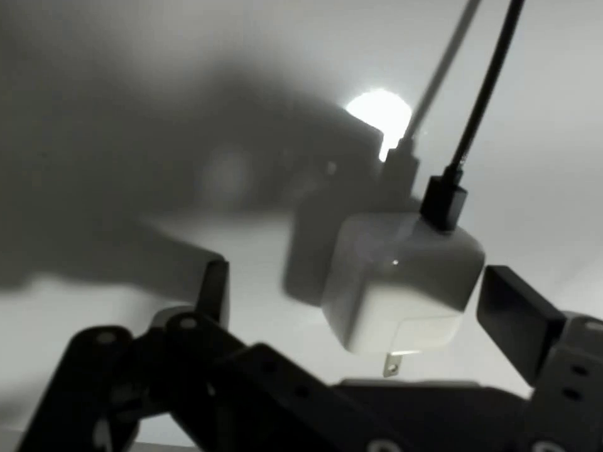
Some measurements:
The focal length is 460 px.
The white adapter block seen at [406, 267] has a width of 4.9 centimeters.
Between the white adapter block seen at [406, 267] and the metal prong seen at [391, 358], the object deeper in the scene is the metal prong.
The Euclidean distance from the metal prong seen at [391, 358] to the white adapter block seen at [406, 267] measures 4.6 centimeters.
